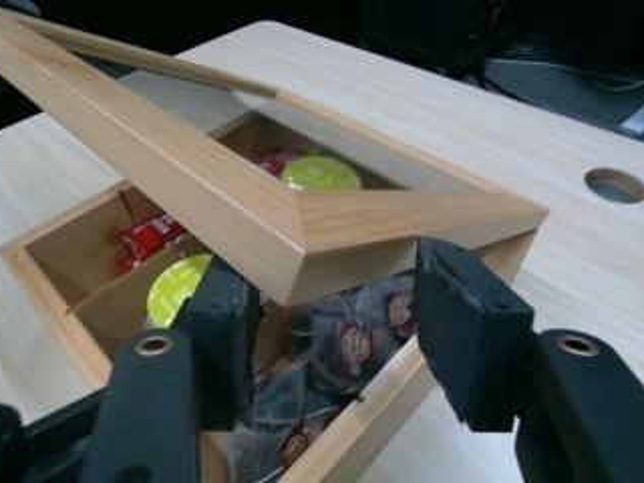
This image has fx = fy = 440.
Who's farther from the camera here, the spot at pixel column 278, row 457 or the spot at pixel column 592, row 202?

the spot at pixel column 592, row 202

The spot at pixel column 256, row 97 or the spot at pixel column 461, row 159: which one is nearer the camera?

the spot at pixel column 256, row 97

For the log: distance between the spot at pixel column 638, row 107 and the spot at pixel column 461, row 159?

163 centimetres

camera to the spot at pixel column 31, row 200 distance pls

40 centimetres

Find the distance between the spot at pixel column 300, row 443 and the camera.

21 centimetres

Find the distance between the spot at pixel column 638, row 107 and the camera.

164 centimetres

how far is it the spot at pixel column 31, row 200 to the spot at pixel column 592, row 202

51 centimetres

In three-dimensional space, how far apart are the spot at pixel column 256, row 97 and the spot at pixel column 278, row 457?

25 centimetres

